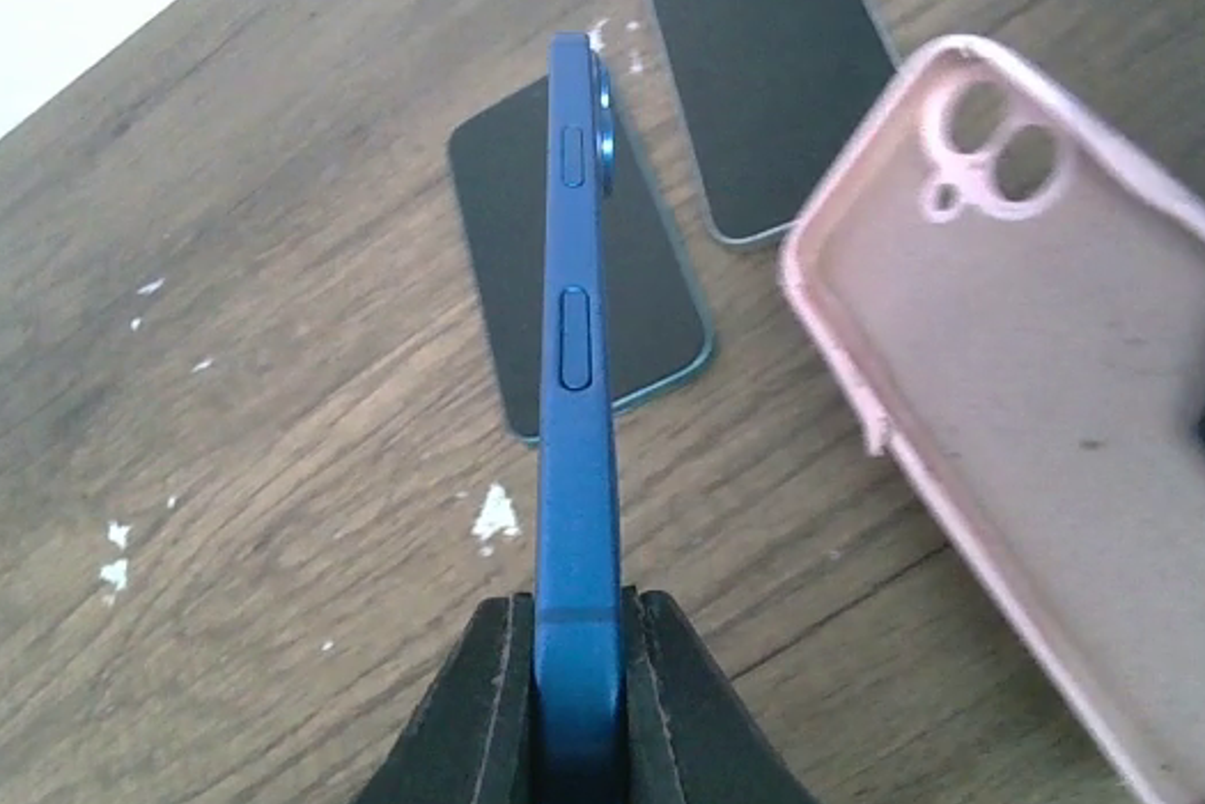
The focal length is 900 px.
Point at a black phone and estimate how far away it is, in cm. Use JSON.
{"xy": [781, 63], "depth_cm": 30.3}
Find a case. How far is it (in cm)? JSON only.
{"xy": [1027, 308], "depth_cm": 16.8}
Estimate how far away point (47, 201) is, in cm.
50.7
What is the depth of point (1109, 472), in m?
0.155
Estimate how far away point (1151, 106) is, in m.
0.247
